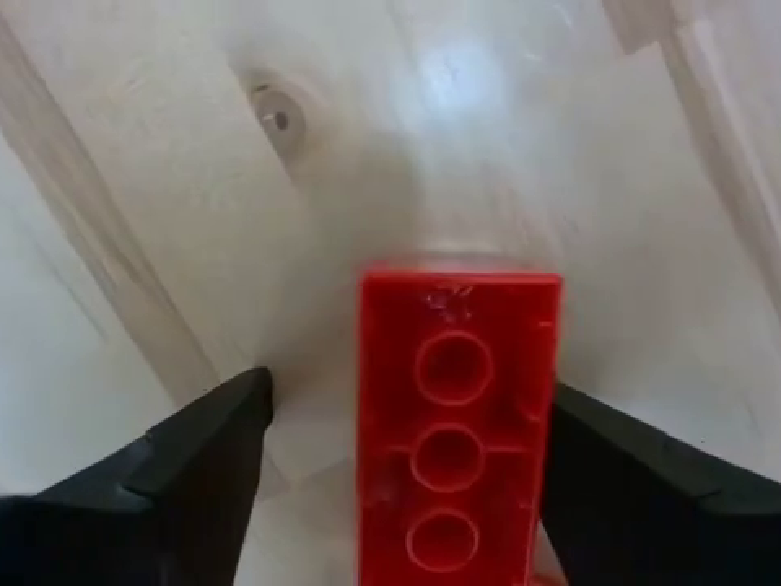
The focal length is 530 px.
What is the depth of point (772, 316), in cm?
10.4
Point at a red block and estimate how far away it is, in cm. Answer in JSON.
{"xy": [458, 326], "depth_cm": 7.7}
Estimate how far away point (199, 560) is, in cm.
6.9
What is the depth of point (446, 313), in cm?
7.7
